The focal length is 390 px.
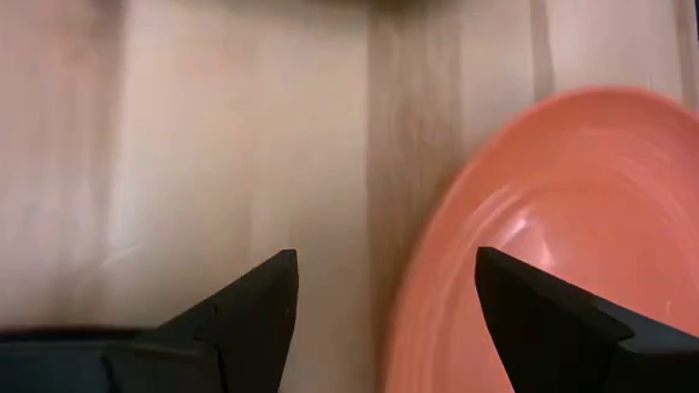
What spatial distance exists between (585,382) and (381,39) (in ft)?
0.450

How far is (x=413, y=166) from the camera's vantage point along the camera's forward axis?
0.517 feet

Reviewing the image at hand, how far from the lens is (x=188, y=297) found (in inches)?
4.83

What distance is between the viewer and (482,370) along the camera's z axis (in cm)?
15.3

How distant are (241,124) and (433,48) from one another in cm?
8.9

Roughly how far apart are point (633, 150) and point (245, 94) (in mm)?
178

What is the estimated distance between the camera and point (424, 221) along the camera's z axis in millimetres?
157

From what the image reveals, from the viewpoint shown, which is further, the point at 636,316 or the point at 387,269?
the point at 387,269

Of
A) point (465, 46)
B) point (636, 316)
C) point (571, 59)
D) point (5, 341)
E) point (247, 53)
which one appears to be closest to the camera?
point (636, 316)

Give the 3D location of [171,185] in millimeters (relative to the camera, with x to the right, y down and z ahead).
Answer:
(-57, -4, 125)

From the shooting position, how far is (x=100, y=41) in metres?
0.122

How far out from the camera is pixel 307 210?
14.0 centimetres

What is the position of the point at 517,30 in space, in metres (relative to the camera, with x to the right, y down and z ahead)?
(0.081, -0.080, 0.187)

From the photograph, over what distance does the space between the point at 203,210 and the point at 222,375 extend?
7.8cm

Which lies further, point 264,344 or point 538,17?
point 538,17

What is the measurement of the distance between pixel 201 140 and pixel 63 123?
0.039 m

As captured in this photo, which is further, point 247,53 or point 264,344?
point 247,53

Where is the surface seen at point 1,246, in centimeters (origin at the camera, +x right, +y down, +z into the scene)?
(-9.7, 1.4, 10.8)

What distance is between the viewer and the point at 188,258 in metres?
0.124

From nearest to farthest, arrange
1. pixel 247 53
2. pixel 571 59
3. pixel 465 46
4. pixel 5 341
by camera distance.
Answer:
pixel 5 341 < pixel 247 53 < pixel 465 46 < pixel 571 59

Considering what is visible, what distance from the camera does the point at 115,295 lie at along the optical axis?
0.380 ft

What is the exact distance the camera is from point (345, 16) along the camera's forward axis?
0.154m

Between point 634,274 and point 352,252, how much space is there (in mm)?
142
